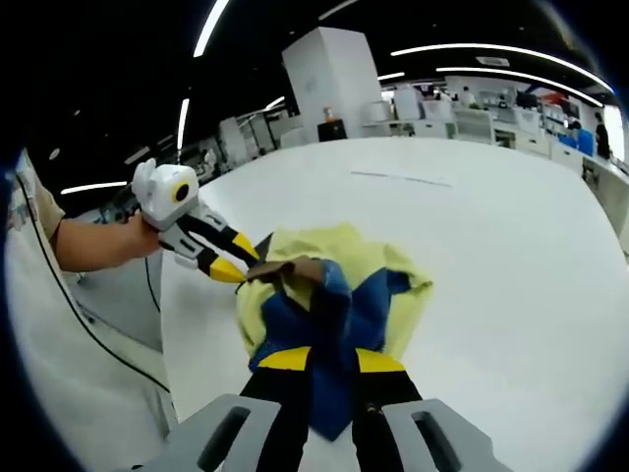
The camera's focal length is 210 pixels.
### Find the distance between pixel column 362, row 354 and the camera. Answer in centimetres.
I'd estimate 9.6 centimetres.

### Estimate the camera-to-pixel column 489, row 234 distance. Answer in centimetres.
Depth: 21.3 centimetres.

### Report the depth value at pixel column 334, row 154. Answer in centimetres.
About 82.1 centimetres.

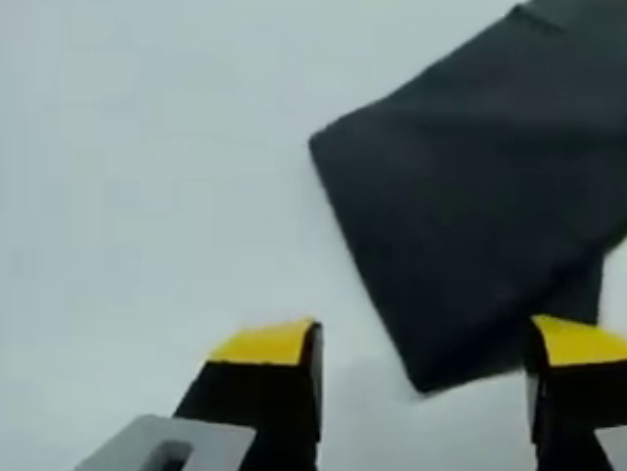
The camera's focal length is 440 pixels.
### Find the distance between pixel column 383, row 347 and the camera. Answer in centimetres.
I'd estimate 15.6 centimetres.

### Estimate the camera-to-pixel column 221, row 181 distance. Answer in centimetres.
Depth: 22.2 centimetres.

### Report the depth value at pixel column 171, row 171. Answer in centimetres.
About 23.8 centimetres.

